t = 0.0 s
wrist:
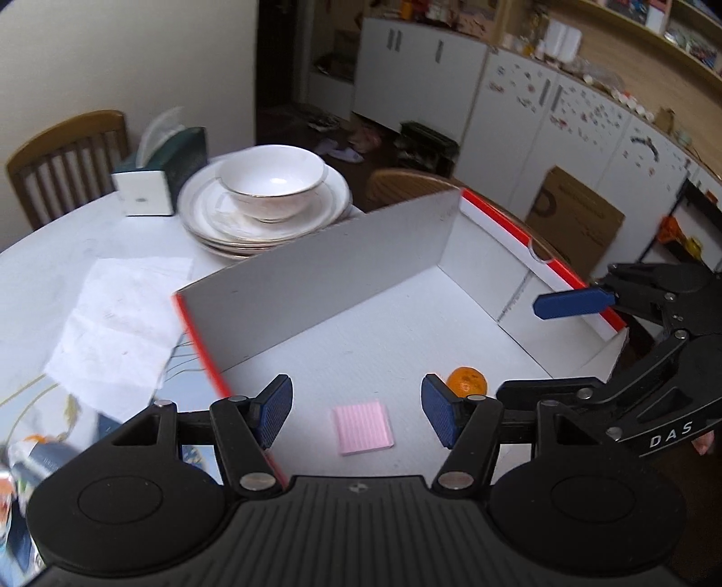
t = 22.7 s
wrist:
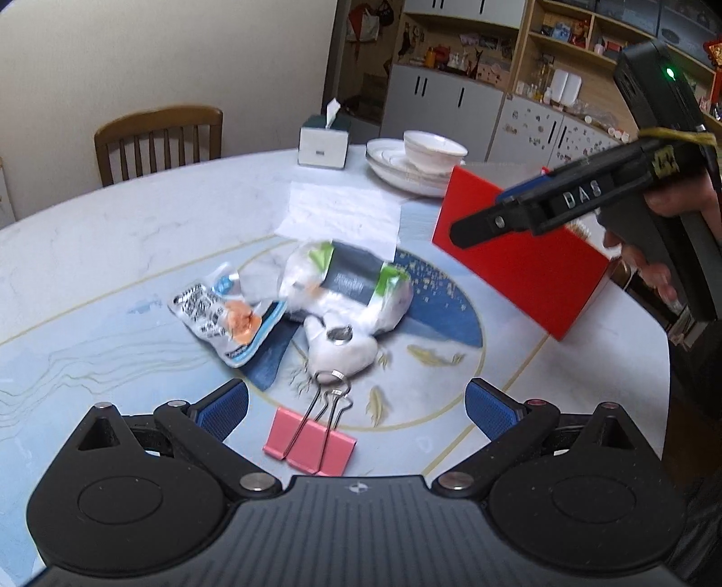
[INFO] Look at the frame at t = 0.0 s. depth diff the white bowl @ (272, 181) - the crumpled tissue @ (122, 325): 3.2 inches
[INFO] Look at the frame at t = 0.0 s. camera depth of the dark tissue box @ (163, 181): 13.9 inches
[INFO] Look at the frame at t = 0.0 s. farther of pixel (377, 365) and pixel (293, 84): Pixel (293, 84)
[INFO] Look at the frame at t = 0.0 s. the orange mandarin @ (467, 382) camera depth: 10.2 inches
